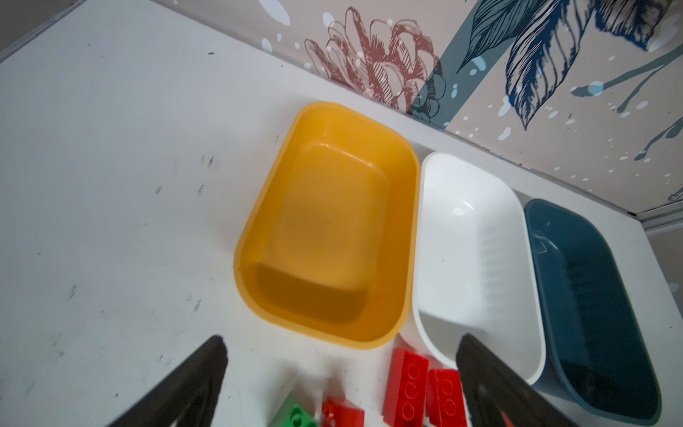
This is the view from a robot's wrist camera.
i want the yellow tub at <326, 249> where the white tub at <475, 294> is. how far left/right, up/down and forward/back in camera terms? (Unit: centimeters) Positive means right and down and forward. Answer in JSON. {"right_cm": 20.2, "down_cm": 6.4, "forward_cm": 4.2}
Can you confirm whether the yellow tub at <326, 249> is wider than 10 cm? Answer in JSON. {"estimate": true}
